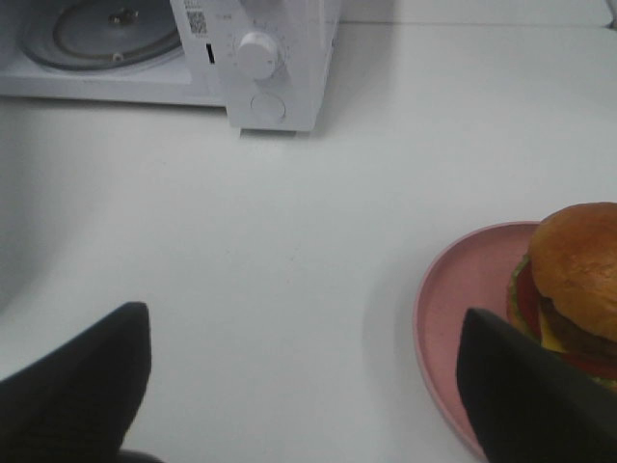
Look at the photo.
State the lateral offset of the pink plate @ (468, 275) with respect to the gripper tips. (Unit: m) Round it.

0.13 m to the right

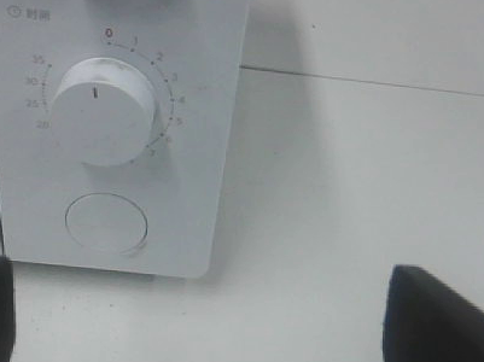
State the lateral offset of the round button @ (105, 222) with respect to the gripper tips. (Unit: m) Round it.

0.04 m to the left

